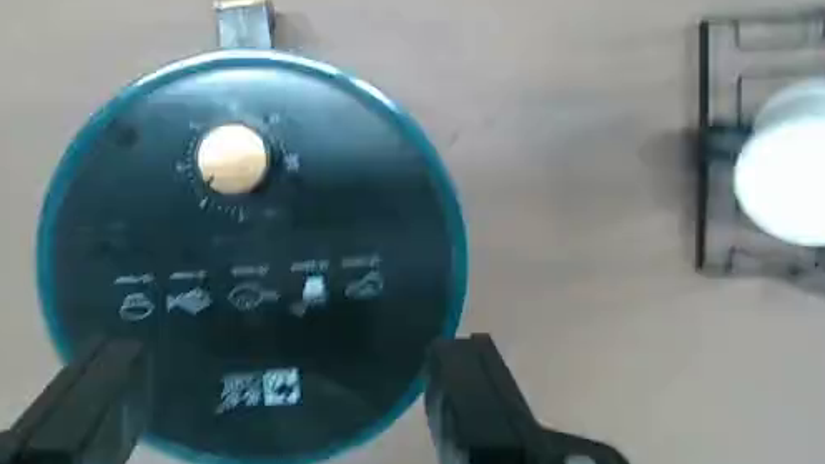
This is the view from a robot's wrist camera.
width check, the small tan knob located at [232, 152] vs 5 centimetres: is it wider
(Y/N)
N

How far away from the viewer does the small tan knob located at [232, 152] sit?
around 0.286 metres

